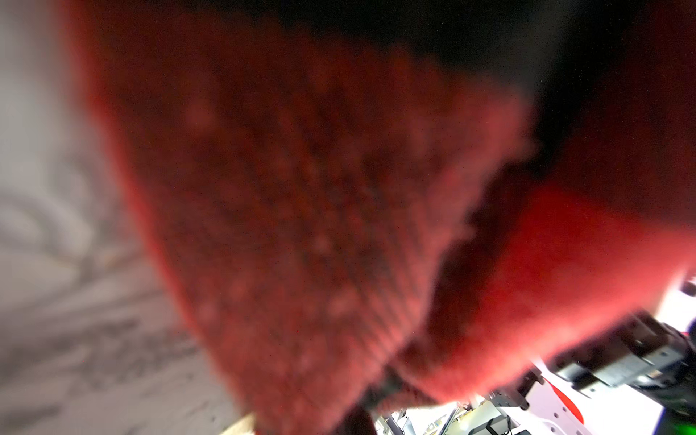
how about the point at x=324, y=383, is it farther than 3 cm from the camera Yep.
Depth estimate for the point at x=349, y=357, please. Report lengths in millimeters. 58
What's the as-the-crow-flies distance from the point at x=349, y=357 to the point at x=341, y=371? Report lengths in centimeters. 0.4
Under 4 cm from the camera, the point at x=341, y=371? Nope.
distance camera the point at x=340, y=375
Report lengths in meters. 0.060
